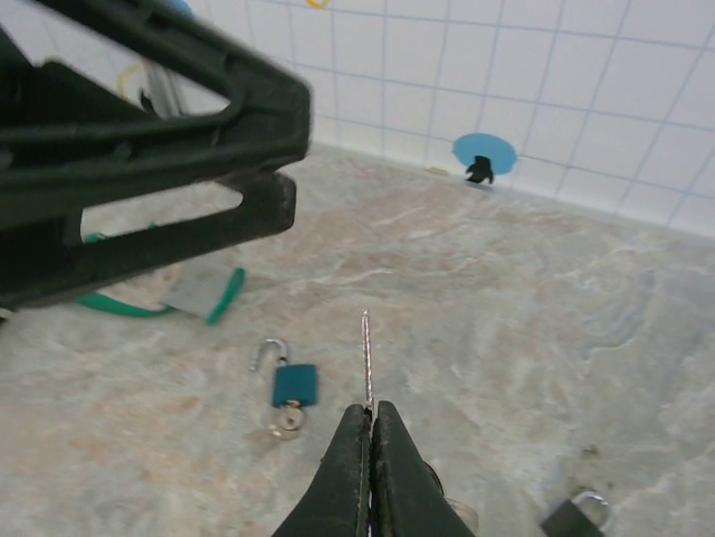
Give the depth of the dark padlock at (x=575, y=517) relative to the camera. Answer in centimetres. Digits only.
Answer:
29.8
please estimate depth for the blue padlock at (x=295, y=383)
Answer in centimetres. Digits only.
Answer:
37.3
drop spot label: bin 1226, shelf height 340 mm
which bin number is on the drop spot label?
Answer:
bin 1226
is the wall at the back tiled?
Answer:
Yes, the back wall is covered in white tiles.
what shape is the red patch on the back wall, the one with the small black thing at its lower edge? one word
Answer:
Blue
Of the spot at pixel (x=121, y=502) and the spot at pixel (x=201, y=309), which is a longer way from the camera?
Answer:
spot at pixel (x=201, y=309)
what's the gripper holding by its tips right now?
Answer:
a thin pointed metal piece
